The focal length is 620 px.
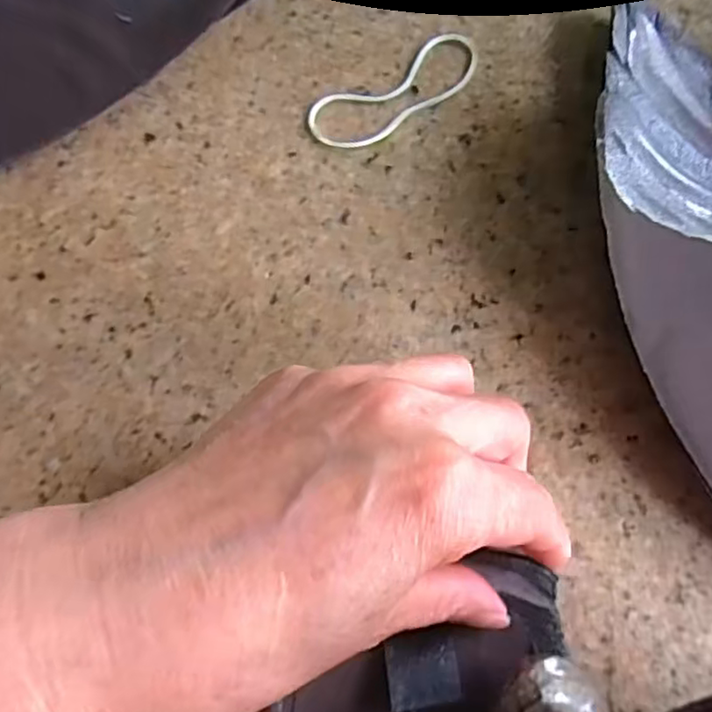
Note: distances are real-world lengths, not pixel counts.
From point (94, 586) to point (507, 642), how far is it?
125 millimetres

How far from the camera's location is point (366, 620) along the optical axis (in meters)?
0.122

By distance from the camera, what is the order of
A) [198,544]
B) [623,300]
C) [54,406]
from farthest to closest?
[54,406]
[623,300]
[198,544]

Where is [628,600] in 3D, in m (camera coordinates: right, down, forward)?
(0.084, 0.075, 0.192)

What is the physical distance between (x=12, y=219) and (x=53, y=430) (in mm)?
75

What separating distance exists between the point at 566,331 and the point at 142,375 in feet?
0.462

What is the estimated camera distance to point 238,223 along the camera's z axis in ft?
0.702

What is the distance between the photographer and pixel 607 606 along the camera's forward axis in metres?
0.191

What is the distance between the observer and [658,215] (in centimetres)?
18.7

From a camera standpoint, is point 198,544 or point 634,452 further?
point 634,452

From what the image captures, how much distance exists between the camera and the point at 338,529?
0.119 meters

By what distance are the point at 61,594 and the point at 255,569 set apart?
36 mm

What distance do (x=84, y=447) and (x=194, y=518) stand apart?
96 mm

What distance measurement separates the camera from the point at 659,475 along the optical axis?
7.79 inches

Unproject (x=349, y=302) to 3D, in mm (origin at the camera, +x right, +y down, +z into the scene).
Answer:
(-2, -18, 209)

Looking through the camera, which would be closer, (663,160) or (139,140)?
(663,160)

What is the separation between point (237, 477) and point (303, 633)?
3.3 centimetres

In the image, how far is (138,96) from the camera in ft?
0.732

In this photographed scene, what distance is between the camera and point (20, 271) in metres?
0.212

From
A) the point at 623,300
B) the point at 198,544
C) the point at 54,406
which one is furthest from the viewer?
the point at 54,406

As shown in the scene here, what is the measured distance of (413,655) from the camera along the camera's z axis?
7.18 inches

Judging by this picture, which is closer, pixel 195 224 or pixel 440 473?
pixel 440 473

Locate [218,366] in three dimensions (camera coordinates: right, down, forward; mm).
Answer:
(-45, 4, 205)
